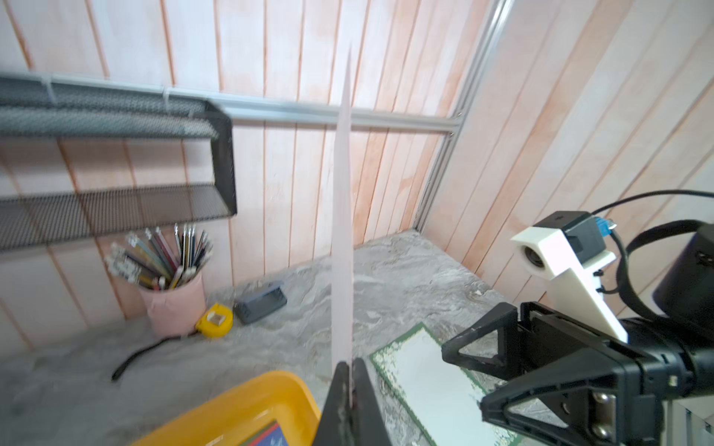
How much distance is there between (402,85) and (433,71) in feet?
0.353

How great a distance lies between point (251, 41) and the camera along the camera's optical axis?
0.388m

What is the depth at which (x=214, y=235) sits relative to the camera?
1.641 feet

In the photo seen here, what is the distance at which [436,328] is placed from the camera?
58.0 cm

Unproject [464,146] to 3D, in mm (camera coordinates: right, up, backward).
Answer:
(365, 246, -803)

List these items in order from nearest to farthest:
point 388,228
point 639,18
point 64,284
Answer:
point 64,284
point 639,18
point 388,228

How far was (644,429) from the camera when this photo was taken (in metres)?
0.139

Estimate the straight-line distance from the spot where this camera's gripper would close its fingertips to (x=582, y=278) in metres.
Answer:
0.168

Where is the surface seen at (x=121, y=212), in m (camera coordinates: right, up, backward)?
(-0.297, 0.020, -0.323)

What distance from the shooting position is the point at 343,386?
0.077 metres

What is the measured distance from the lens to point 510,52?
2.196 feet

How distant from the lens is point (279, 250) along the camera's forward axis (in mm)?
618

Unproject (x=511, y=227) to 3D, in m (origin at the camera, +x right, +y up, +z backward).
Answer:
(0.476, 0.003, -0.739)

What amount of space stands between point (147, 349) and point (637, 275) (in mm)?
1014

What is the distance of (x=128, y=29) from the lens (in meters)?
0.296

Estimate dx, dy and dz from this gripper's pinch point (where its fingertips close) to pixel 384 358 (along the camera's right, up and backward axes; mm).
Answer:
(67, -191, -401)

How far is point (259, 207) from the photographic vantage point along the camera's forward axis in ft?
1.761

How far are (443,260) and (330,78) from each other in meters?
0.590

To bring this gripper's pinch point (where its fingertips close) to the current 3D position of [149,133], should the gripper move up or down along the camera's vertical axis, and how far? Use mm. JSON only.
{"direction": "up", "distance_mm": 145}

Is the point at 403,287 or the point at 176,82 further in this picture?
the point at 403,287

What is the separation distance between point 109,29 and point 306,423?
0.526 metres

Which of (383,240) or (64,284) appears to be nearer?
(64,284)

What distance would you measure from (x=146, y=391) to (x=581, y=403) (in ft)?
1.714

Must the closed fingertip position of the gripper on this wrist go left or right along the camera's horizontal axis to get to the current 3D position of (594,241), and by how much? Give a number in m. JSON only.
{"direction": "right", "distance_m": 0.159}

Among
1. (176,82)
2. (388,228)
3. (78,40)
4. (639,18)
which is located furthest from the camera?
(388,228)

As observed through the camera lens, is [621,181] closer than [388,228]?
Yes

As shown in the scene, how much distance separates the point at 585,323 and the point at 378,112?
1.762 ft
